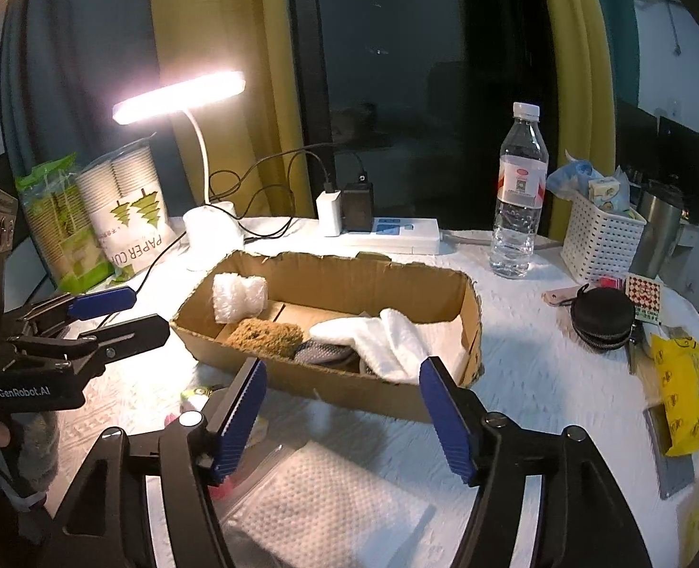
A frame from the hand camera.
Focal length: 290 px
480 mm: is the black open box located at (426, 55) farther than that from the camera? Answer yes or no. not in this picture
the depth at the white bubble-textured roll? 280 mm
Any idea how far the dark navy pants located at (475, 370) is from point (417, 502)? no dark navy pants visible
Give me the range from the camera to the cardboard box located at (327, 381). 196 mm
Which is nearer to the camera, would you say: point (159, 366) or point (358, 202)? point (159, 366)
